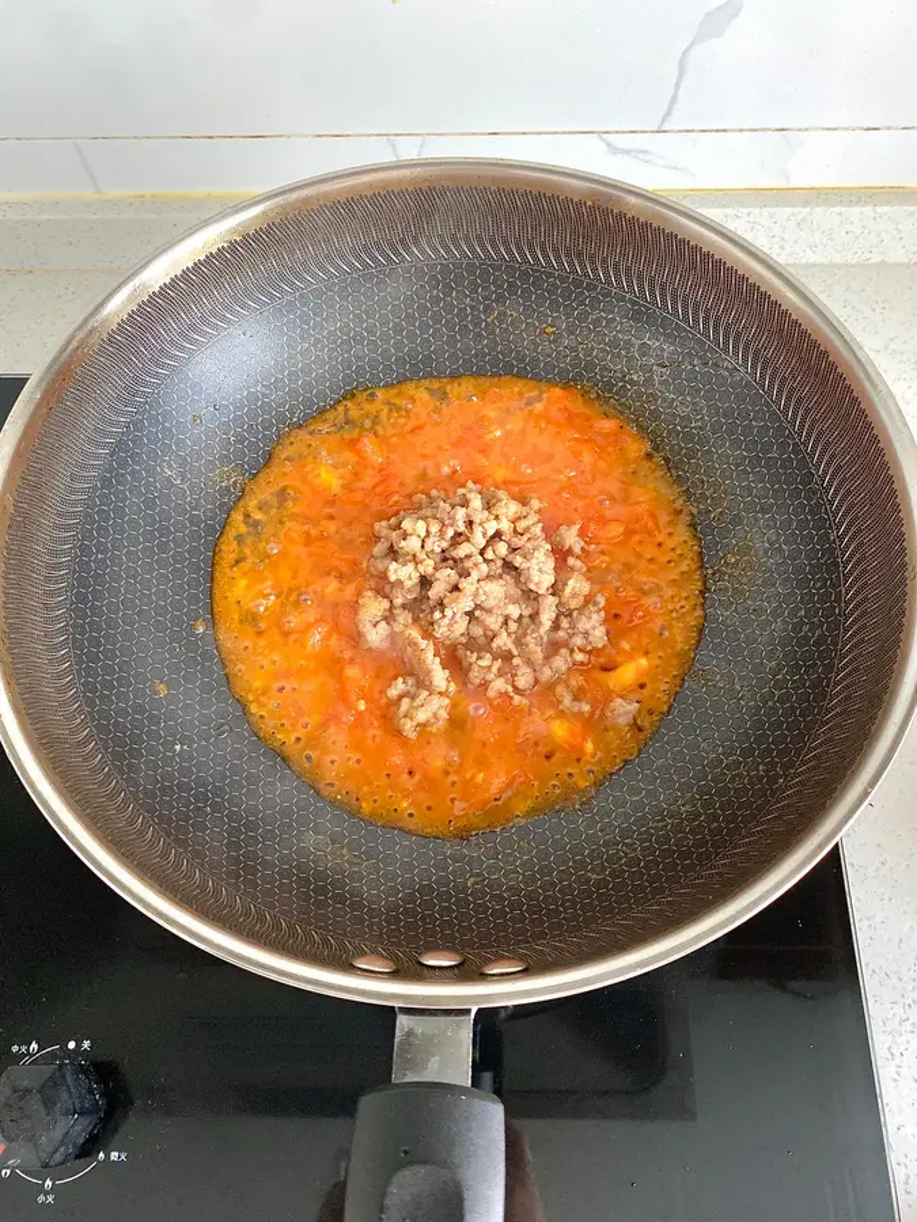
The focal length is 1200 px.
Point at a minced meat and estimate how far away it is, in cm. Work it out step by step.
Position in the image: (477, 600)
Endpoints: (357, 608), (599, 595)
Size in the image = sqrt((599 - 357)^2 + (608 - 595)^2) = 242 px
Physical size: about 9.2 cm
Distance from the camera = focal length * physical size / size in the image = 1200 * 9.2 / 242 = 45.6 cm
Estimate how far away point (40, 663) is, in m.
0.431
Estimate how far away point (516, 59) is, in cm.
44.7
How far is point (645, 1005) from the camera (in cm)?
41.5
